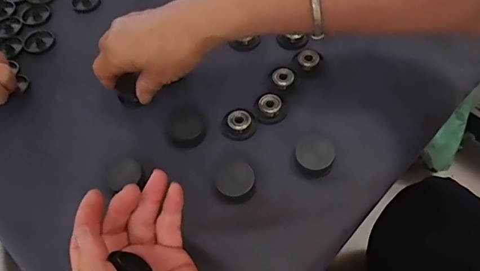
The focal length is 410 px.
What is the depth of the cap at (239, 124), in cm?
38.2
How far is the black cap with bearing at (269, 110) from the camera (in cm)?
38.9
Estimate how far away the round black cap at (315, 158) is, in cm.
35.5
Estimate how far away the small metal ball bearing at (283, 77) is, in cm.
40.4
